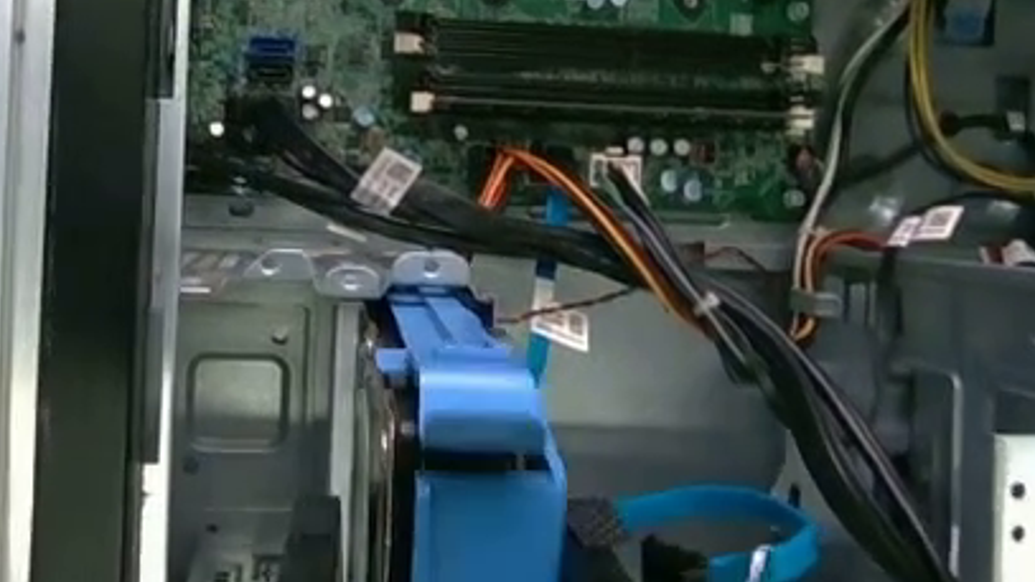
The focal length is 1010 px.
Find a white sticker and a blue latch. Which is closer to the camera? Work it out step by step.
White sticker: pixel (387, 181), depth ≈ 29.9 cm
Blue latch: pixel (489, 494), depth ≈ 12.5 cm
Depths: 12.5 < 29.9
Answer: blue latch
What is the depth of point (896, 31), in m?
0.381
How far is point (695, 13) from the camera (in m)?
0.383
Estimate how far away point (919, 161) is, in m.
0.396
